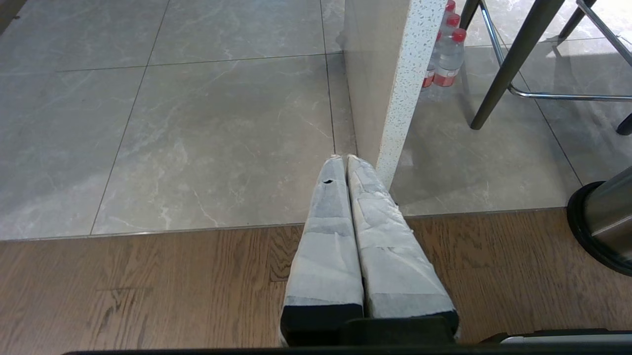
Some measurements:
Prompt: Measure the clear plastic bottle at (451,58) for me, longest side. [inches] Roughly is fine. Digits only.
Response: 6

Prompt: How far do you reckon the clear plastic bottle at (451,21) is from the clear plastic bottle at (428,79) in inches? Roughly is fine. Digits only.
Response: 6

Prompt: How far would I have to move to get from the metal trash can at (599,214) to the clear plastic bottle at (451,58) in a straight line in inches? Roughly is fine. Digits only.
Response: 20

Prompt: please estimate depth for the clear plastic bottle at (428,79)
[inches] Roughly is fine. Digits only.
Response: 35

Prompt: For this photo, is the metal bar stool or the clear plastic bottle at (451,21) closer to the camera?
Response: metal bar stool

